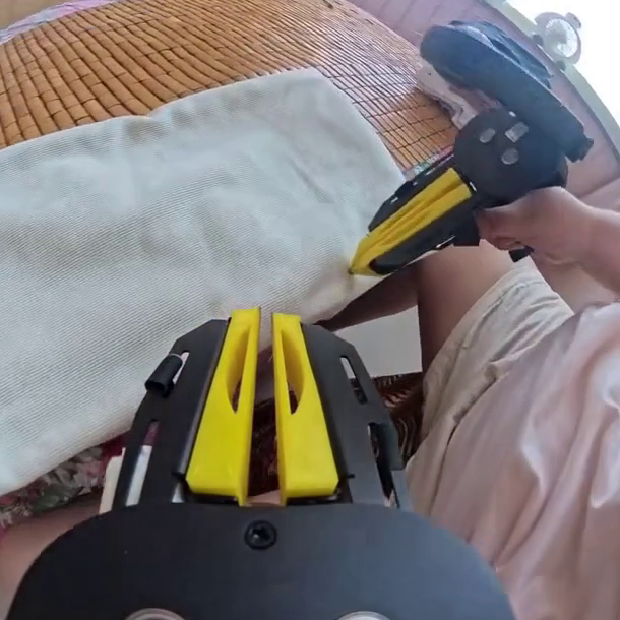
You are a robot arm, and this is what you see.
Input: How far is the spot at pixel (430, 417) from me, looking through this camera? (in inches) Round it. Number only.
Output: 13
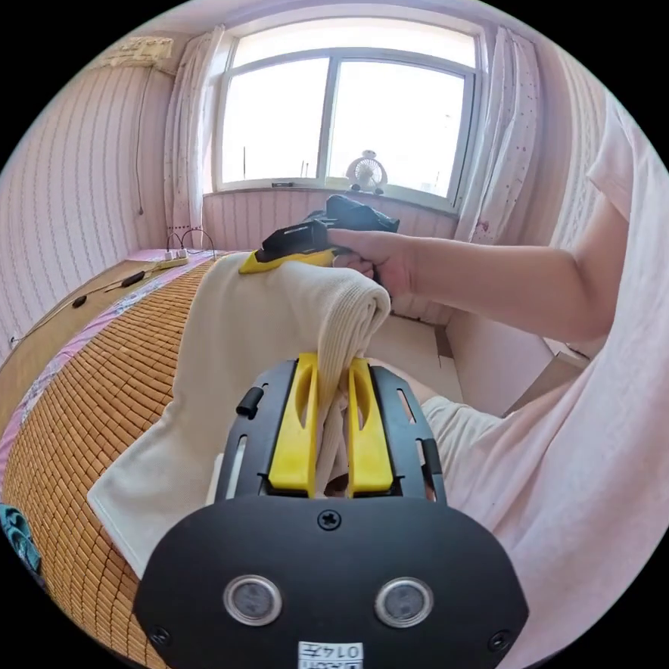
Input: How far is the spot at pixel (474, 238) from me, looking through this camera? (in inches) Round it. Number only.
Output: 51
